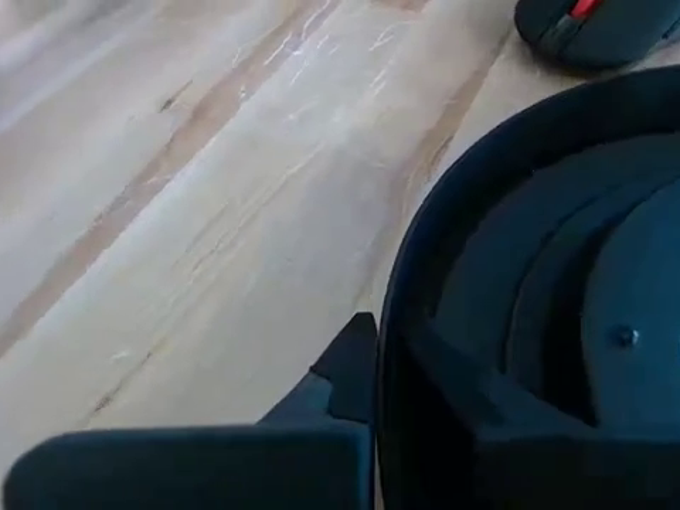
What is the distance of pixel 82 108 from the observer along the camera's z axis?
200 millimetres

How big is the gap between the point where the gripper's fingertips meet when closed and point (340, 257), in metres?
0.04

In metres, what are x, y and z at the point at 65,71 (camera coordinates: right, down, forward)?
(-0.128, -0.086, 0.217)

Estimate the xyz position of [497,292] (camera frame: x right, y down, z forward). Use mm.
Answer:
(39, 9, 114)

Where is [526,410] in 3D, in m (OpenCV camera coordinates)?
(0.025, 0.021, 0.062)

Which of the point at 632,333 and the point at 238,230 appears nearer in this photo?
the point at 632,333

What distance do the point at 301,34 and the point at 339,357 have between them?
0.18 m

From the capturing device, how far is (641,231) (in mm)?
107

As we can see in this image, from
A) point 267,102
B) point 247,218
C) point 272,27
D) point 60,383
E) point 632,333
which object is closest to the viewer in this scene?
point 632,333

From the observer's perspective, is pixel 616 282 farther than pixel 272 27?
No

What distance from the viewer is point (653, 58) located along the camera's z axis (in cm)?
17.9

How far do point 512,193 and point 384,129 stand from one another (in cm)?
6.3

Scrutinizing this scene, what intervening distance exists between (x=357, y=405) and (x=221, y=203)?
11.7 centimetres

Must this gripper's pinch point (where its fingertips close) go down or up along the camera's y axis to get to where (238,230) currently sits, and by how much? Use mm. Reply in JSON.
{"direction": "up", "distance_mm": 27}

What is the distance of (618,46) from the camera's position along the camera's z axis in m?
0.17

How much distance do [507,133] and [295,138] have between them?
82 millimetres

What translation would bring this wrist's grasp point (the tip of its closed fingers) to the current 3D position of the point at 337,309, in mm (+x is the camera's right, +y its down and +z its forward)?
(-13, -3, 29)

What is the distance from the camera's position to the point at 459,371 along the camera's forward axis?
0.07 meters

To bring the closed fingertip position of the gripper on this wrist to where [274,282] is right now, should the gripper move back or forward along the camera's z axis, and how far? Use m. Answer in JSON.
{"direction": "forward", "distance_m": 0.036}

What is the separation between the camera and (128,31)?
230 mm

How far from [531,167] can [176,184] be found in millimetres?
122

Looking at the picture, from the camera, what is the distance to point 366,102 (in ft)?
0.60

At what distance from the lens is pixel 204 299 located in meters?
0.14

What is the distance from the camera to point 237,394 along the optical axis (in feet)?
0.42

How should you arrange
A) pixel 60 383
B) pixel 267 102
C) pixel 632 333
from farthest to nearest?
pixel 267 102, pixel 60 383, pixel 632 333

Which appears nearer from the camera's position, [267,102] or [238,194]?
[238,194]

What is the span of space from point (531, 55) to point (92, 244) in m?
0.19
